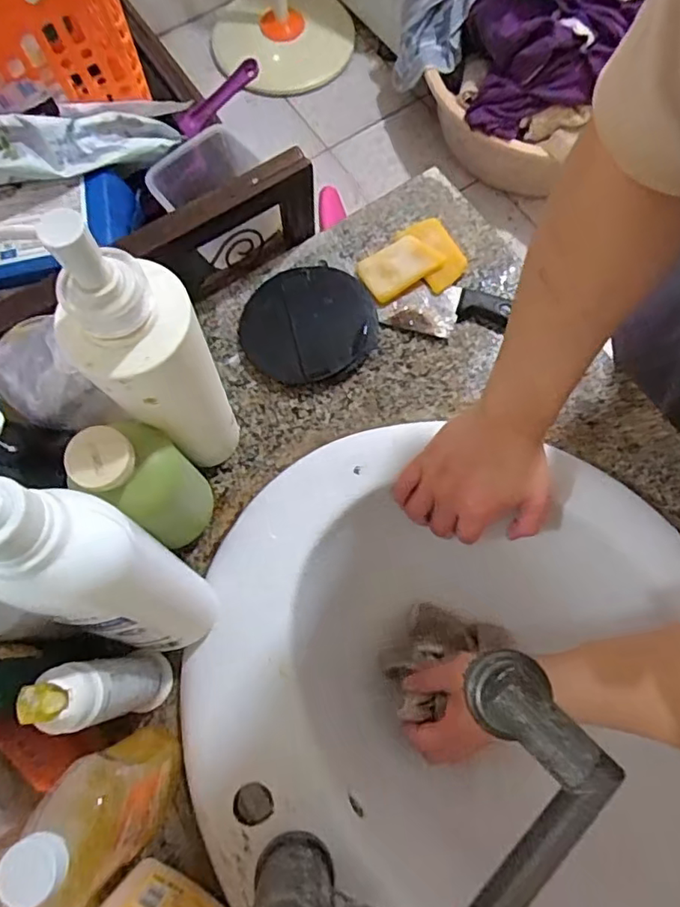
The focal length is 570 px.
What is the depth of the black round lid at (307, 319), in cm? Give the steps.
Opposite edges: (237, 328), (378, 328)
True span ~ 13.3 cm
Span in the image = 378 - 237 = 141 px
Distance = focal length * true span / span in the image = 570 * 13.3 / 141 = 53.8 cm
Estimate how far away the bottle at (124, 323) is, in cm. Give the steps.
Opposite edges: (45, 215), (224, 461)
True span ~ 20.1 cm
Span in the image = sqrt((224 - 45)**2 + (461 - 215)**2) = 304 px
Distance = focal length * true span / span in the image = 570 * 20.1 / 304 = 37.7 cm
